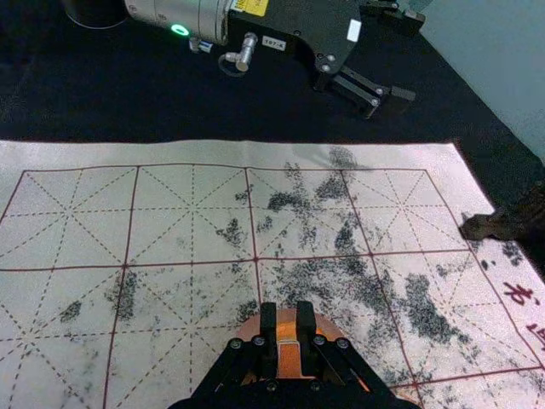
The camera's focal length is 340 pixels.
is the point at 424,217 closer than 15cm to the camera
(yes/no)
No.
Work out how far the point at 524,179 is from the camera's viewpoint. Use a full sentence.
The image puts the point at 524,179 at a depth of 36.8cm.
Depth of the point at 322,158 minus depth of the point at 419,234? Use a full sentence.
Measured from the camera, the point at 322,158 sits behind the point at 419,234 by 4.7cm.
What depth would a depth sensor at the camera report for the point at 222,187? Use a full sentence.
The estimated depth of the point at 222,187 from the camera is 30.5cm.
